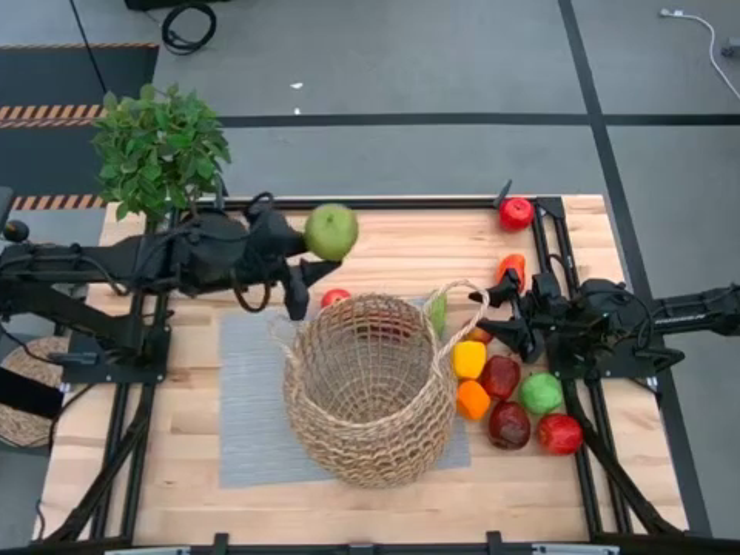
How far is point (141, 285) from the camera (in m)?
0.615
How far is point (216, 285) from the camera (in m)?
0.644
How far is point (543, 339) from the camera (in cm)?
76.8
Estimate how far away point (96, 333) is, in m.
0.847
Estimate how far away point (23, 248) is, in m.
0.639
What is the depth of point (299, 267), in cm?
66.6
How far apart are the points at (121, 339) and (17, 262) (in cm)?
29.0
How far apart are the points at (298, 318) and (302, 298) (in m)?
0.042
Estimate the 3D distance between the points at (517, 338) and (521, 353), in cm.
2.9
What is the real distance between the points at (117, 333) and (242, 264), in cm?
38.7
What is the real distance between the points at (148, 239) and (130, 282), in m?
0.060
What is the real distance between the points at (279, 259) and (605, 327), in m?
0.559
